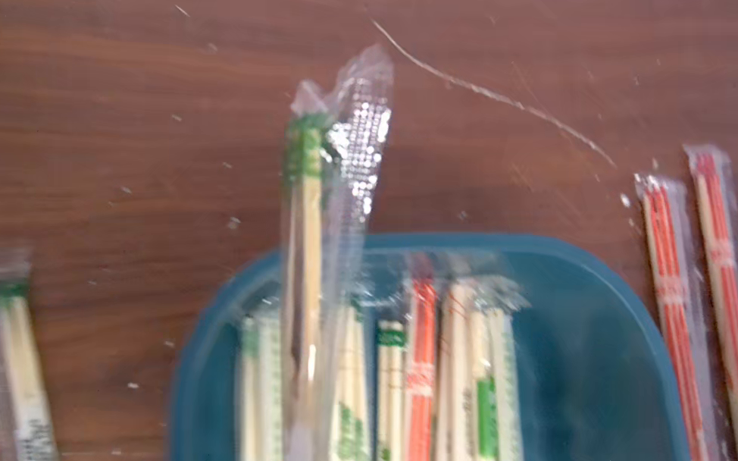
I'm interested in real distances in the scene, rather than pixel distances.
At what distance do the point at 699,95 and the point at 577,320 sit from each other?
17.2 cm

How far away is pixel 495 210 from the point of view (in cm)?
25.5

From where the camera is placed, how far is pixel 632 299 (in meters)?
0.190

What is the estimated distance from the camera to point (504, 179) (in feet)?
0.851

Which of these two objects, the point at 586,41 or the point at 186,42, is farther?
the point at 586,41

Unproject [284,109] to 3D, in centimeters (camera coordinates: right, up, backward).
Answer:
(-4.0, 5.2, -22.9)

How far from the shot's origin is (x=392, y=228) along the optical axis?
0.238m

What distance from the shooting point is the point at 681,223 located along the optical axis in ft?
0.926

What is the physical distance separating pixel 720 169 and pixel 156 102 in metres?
0.288

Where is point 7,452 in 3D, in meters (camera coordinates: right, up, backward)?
(-0.134, -0.076, -0.175)

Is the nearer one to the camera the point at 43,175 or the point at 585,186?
the point at 43,175

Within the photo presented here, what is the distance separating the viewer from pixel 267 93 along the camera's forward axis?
22.7cm

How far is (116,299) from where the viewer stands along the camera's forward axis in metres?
0.194

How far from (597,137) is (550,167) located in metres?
0.033

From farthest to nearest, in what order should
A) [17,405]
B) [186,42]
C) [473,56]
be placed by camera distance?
[473,56] → [186,42] → [17,405]

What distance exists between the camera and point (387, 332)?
0.717ft

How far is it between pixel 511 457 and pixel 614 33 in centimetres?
21.2

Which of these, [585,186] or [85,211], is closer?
[85,211]

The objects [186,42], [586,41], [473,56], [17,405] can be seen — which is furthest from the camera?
[586,41]

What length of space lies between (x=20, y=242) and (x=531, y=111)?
24.2 cm

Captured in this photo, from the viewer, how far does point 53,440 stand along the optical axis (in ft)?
0.594

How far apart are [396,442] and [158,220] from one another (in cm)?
12.7

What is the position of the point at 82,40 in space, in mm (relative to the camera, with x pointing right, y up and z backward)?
(-126, 78, -202)
